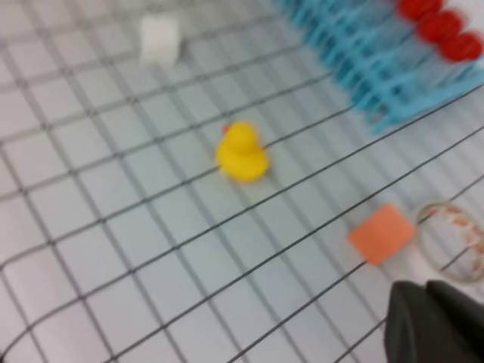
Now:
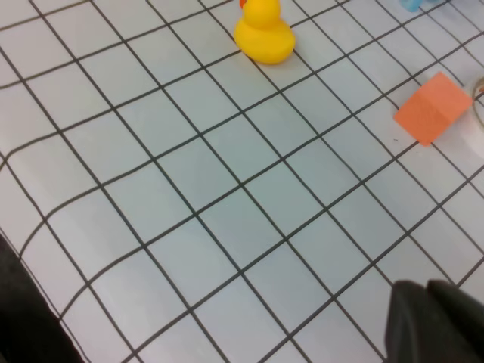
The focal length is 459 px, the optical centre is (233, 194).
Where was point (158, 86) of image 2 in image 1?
[142, 199]
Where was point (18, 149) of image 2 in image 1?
[11, 259]
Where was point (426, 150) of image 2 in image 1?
[374, 269]
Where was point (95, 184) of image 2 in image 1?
[77, 295]
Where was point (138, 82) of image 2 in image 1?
[125, 196]
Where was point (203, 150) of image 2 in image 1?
[175, 264]
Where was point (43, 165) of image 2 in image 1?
[32, 275]
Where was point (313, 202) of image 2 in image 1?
[268, 318]
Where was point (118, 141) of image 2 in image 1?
[101, 253]
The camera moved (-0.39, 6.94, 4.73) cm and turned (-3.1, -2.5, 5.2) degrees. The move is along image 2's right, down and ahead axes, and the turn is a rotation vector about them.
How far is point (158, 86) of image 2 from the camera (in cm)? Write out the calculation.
Same point in image 1: (142, 199)
Lens distortion: small
Without the rotation = (142, 199) rotated by (3.1, 2.5, -5.2) degrees = (162, 182)
Parallax in y = 182 - 86 = 96 px
Pixels from centre = 182 - 194 = -12 px
Depth = (focal length * move down - pixels from centre * move ahead) / parallax = (459 * 6.94 - (-12) * 4.73) / 96 = (3185.46 - (-56.76)) / 96 = 3242.22 / 96 = 33.8 cm
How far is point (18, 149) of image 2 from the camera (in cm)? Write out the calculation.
Same point in image 1: (11, 259)
Lens distortion: small
Without the rotation = (11, 259) rotated by (3.1, 2.5, -5.2) degrees = (42, 251)
Parallax in y = 251 - 149 = 102 px
Pixels from centre = 251 - 194 = 57 px
Depth = (focal length * move down - pixels from centre * move ahead) / parallax = (459 * 6.94 - 57 * 4.73) / 102 = (3185.46 - 269.61) / 102 = 2915.85 / 102 = 28.6 cm
